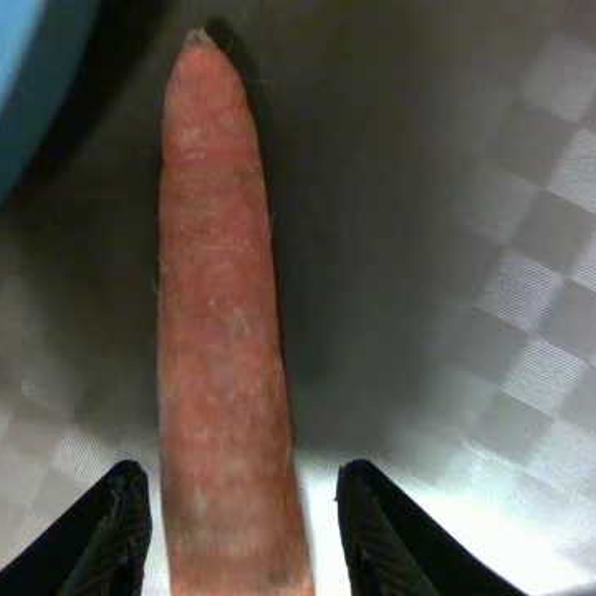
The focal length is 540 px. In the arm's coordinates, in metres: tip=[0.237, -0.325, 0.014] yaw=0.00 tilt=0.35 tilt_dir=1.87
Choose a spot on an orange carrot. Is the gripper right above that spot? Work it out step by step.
Orange carrot: at (217, 297)
Spot straight below the gripper: (242, 444)
Offset right in the picture ≈ -0.003 m
Offset up in the picture ≈ 0.034 m
Picture right, in the arm's axes = (cos(yaw), sin(yaw)) = (cos(0.00), sin(0.00)) = (1.000, 0.000)
Picture up, in the arm's axes = (-sin(yaw), cos(yaw)) = (0.000, 1.000)
Move = offset right × picture right + offset up × picture up = -0.003 × (1.000, 0.000) + 0.034 × (0.000, 1.000) = (-0.003, 0.034) m
New position = tip + move = (0.237, -0.325) + (-0.003, 0.034) = (0.234, -0.291) m
Distance to move = √((-0.003)² + 0.034²) = 0.034 m
Lined up (within 0.02 m)? 0.034 ≥ 0.02, so no
